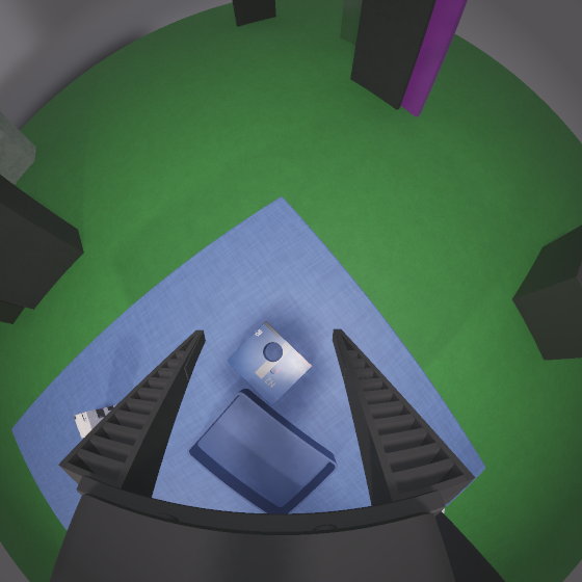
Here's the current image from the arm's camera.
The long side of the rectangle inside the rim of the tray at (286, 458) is 16 cm.
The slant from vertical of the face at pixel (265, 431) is 90 degrees.
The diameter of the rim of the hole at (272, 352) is 3 cm.
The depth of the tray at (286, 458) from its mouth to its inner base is 3 cm.
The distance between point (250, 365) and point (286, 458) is 15 cm.
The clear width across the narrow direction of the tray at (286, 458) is 12 cm.
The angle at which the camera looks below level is 77 degrees.
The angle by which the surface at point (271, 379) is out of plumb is 90 degrees.
